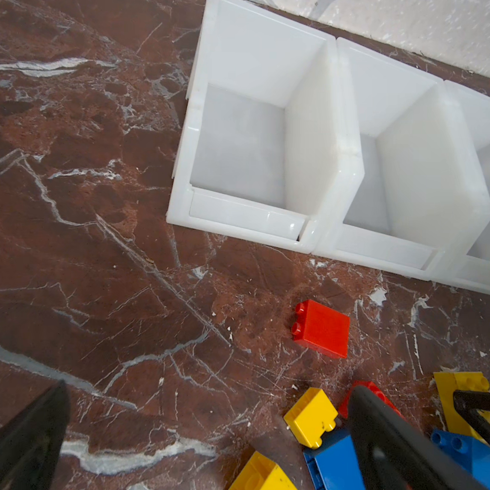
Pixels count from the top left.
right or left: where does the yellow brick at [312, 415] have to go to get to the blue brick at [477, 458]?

right

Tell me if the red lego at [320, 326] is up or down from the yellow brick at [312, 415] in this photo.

up

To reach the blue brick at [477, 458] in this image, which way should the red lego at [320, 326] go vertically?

down

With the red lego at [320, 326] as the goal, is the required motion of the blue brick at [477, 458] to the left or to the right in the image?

left

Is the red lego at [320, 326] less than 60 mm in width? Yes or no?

yes

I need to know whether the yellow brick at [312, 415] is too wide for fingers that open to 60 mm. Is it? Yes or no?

no

